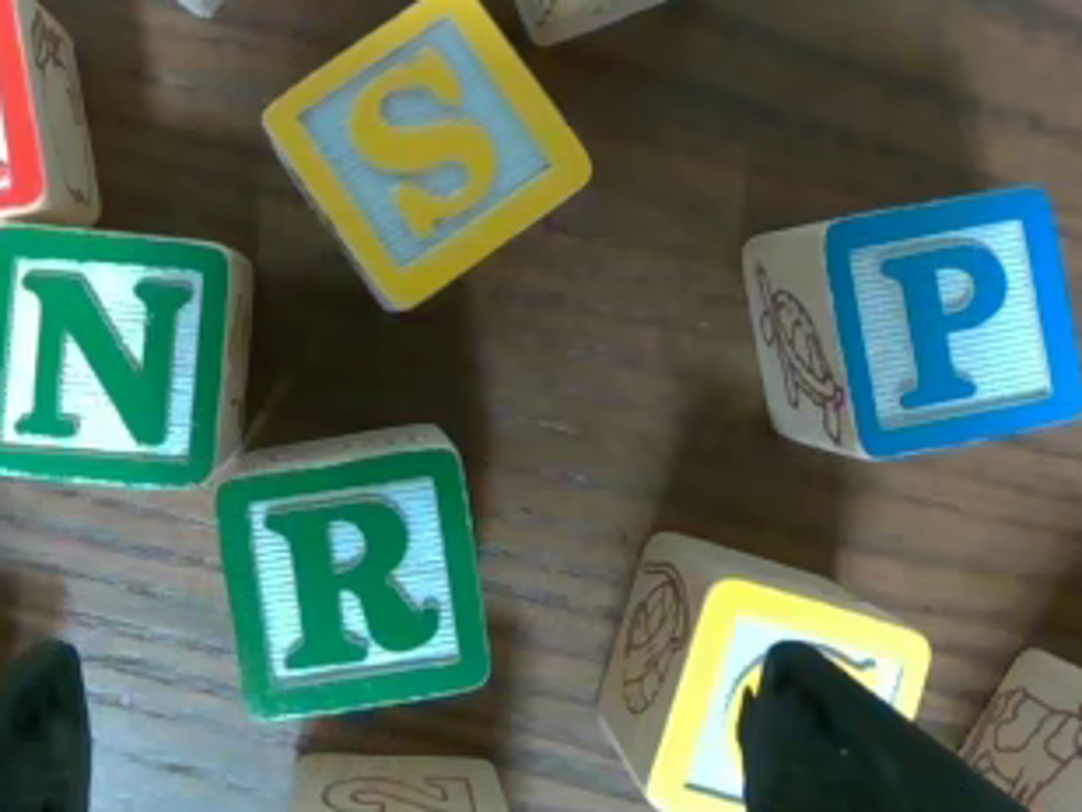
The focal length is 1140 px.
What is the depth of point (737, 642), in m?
0.138
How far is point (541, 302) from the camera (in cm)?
16.8
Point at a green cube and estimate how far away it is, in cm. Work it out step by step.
Position in the image: (348, 533)
Endpoints: (332, 443), (373, 706)
Size in the image = √((373 - 332)² + (706 - 443)²) = 266 px
Actual size ≈ 3.2 cm
Distance = focal length · actual size / size in the image = 1140 · 3.2 / 266 = 13.7 cm
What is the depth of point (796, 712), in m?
0.084
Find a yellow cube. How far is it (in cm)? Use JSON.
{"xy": [723, 603], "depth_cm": 13.8}
